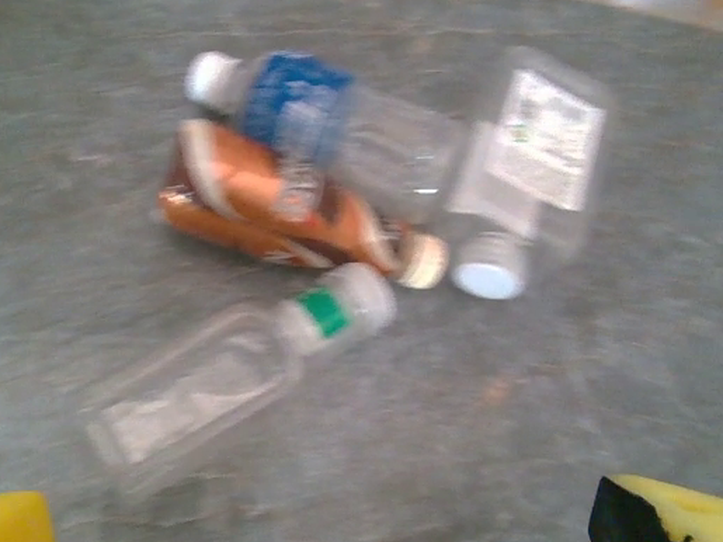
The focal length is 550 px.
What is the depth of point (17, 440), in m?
0.271
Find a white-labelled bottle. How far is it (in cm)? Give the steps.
Location: (513, 222)
Edge pixels: (467, 157), (594, 207)
Apparent size = √((594 − 467)² + (207 − 157)²) = 136 px
Physical size ≈ 8.6 cm
Distance from the camera = focal length × physical size ÷ apparent size = 550 × 8.6 ÷ 136 = 34.8 cm
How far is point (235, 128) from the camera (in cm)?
32.7
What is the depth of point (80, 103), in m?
0.333
